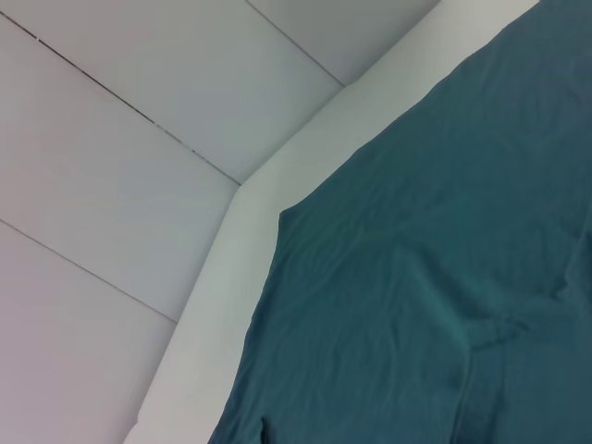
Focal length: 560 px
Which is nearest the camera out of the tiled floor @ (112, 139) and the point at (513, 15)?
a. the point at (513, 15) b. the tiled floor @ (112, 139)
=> a
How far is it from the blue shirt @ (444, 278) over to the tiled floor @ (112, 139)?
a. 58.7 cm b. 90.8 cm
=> b
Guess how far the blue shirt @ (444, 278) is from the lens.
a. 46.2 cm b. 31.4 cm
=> a
